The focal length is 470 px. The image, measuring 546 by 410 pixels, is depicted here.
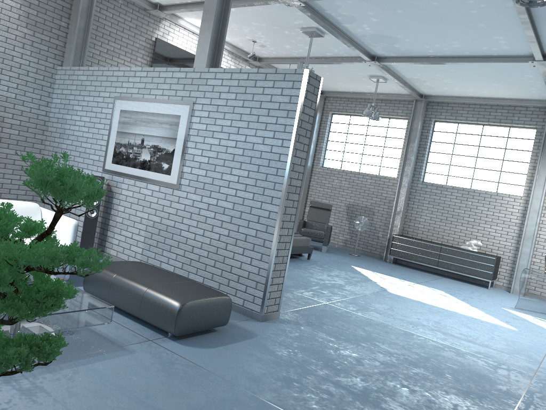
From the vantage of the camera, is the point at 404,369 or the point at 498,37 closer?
the point at 404,369

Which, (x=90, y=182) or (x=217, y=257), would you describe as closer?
(x=90, y=182)

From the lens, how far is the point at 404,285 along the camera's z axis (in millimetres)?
8281

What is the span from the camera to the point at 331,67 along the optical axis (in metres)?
10.1

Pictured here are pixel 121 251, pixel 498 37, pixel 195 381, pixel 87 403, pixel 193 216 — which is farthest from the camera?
pixel 498 37

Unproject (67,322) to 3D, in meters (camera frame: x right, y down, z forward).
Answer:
(-1.40, 0.80, 3.23)

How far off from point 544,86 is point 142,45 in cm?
733

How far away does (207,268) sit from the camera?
5.12 metres

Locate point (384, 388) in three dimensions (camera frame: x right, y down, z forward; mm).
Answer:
(842, 1381, 3564)

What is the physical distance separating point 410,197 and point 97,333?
357 inches

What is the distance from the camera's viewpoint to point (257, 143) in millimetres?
4832

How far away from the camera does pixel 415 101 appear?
36.4 feet

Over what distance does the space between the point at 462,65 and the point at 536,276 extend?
388 cm

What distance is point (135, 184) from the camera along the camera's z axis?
5.91 metres

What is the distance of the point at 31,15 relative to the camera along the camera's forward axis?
6.72 metres

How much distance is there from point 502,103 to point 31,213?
9.29 meters

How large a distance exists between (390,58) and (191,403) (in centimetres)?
747

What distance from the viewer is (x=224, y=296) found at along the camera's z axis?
4102 mm

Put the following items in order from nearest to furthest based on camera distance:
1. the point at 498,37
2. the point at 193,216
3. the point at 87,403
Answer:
the point at 87,403 → the point at 193,216 → the point at 498,37

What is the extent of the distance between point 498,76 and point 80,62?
7.18 metres

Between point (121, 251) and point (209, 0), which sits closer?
point (209, 0)

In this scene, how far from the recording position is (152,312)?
3814mm

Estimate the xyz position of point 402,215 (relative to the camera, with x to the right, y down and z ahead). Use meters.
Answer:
(3.05, 0.25, 11.14)
